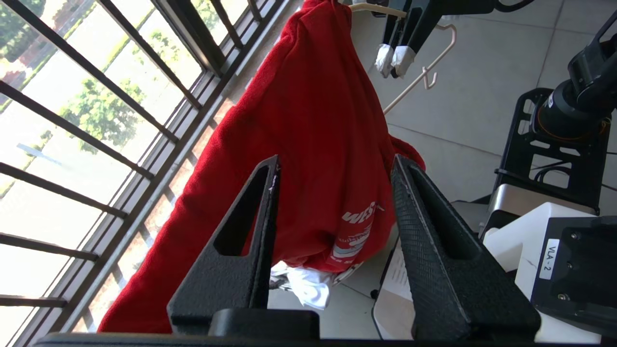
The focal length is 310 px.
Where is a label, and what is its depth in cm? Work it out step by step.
Location: (548, 259)
Edge pixels: (544, 278), (554, 238)
Apparent size = sqrt((554 - 544)^2 + (278 - 238)^2) = 41 px
Physical size ≈ 4.0 cm
Depth = focal length * physical size / apparent size = 310 * 4.0 / 41 = 30.2 cm
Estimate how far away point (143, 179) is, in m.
0.897
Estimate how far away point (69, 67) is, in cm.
65.5
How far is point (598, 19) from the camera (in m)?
1.153
